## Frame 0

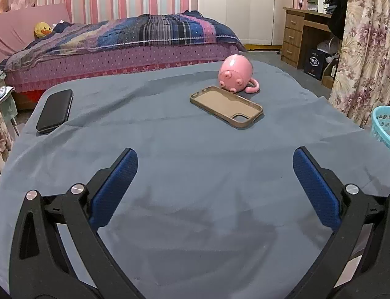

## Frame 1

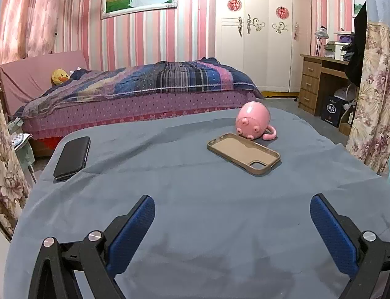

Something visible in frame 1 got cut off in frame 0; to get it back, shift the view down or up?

up

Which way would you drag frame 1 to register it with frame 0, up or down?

up

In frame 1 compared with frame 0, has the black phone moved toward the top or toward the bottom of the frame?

toward the bottom

